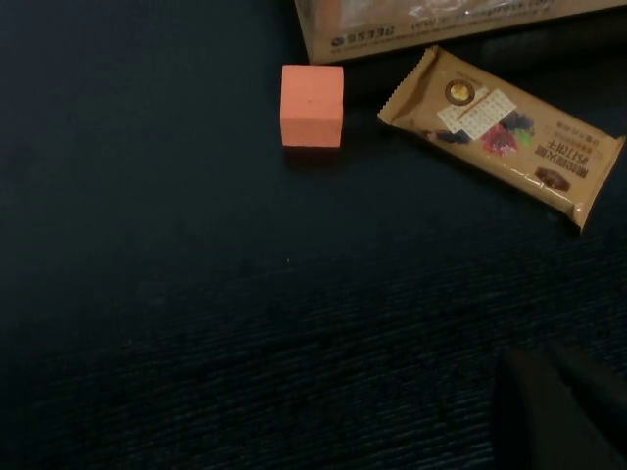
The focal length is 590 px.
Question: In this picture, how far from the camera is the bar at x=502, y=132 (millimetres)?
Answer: 348 millimetres or so.

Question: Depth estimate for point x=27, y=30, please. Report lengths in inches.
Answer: I'd estimate 15.4 inches.

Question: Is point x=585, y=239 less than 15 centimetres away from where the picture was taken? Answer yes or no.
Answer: No

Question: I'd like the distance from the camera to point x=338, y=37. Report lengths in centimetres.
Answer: Roughly 34.8 centimetres from the viewpoint.

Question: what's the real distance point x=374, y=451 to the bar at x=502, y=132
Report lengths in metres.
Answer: I get 0.194 metres.

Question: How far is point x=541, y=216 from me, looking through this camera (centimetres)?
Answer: 35.0 centimetres, roughly.

